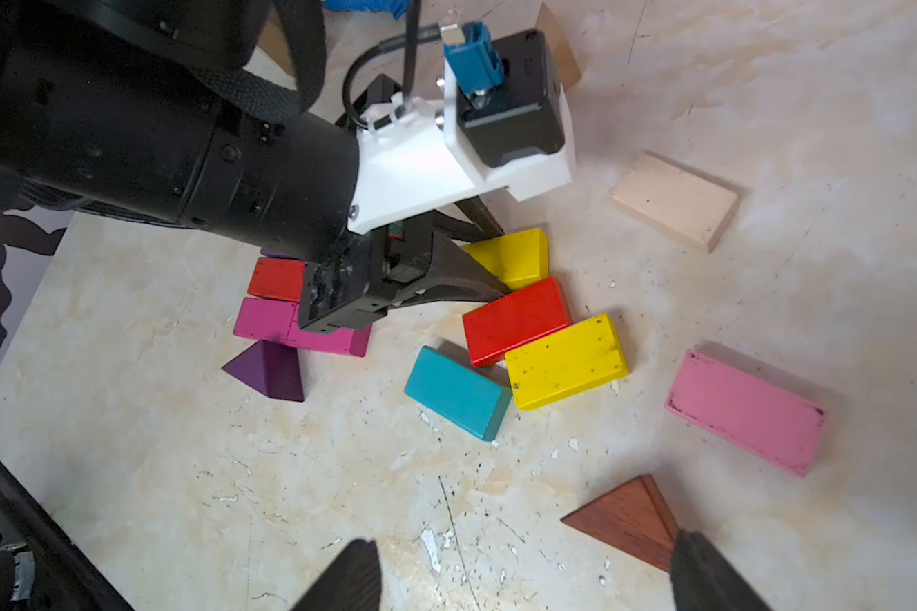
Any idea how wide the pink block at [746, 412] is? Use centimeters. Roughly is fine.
3
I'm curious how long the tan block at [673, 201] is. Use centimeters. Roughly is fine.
6
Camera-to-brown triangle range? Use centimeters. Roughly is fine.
20
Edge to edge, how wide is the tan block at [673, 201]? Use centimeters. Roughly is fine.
4
